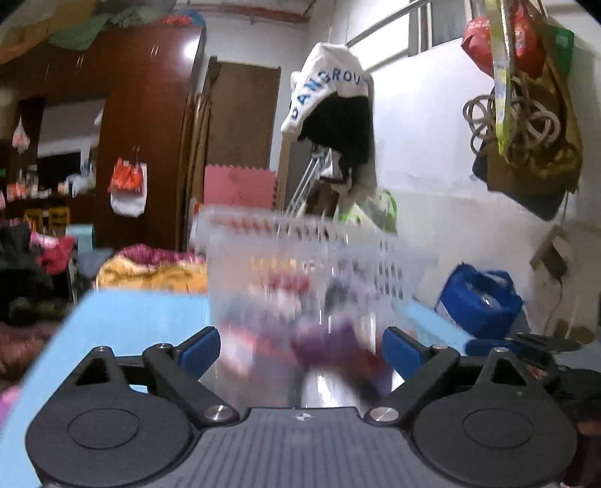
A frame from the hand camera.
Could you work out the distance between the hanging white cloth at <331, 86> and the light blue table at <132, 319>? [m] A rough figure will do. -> 1.32 m
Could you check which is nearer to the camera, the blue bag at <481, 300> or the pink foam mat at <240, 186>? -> the blue bag
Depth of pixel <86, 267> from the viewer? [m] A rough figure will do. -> 1.03 m
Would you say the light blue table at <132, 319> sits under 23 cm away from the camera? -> no
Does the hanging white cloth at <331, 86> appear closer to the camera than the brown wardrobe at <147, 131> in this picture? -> yes
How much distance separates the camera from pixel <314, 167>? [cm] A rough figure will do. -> 186 cm
